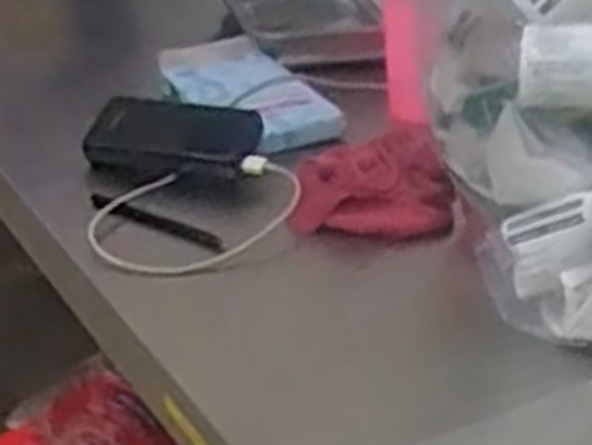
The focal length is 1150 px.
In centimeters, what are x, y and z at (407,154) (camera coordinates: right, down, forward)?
(9.4, -5.6, 96.9)

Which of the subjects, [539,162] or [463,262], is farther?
[463,262]

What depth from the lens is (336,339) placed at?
0.925 m

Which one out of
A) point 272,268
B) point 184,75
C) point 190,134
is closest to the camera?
point 272,268

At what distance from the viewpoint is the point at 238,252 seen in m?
0.874

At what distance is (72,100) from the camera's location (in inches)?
52.99

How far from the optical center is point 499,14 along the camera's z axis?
2.653 ft

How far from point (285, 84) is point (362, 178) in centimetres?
22.5

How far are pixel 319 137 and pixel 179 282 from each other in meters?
0.240

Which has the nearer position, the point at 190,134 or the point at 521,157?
the point at 521,157

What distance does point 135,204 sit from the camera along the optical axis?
94.7 centimetres

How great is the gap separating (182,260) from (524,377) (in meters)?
0.285

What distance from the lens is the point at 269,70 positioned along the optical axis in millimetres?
1135

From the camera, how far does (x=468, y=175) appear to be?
32.08 inches

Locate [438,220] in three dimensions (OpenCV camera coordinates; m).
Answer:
(0.112, -0.002, 0.902)

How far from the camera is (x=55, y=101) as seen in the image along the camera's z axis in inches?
53.86

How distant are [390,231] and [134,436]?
792 millimetres

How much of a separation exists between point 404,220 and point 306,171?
0.096 metres

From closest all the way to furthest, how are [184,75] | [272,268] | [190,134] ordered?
[272,268]
[190,134]
[184,75]

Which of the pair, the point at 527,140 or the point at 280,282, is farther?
the point at 280,282

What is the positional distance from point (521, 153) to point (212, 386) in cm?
33.1

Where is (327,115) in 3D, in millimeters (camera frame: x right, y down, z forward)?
(28, -96, 1054)

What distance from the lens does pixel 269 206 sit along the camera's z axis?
94.1 centimetres
